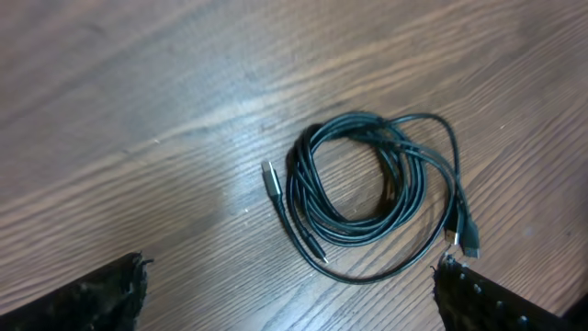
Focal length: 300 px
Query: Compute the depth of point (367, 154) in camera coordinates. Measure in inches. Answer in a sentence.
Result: I'd estimate 10.9 inches.
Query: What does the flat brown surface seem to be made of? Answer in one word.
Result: Wood
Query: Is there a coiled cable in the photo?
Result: Yes, a dark cable is coiled up in view.
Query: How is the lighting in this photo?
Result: Soft and rather dim
